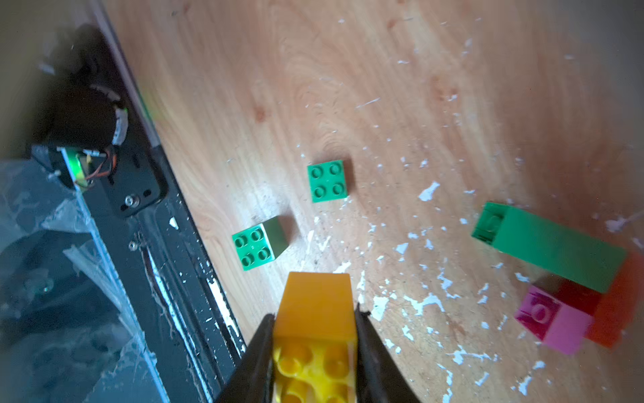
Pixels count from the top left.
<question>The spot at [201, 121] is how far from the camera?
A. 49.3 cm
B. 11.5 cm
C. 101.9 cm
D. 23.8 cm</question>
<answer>D.</answer>
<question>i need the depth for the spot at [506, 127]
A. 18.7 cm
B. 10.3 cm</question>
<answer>A.</answer>
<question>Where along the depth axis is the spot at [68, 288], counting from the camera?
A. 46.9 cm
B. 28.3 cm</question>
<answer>B.</answer>
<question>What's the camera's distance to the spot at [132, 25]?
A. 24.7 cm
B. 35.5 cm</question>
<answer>A.</answer>
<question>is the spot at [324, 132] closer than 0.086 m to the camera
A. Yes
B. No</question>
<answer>B.</answer>
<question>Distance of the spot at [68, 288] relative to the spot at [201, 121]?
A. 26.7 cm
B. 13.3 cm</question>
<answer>A.</answer>
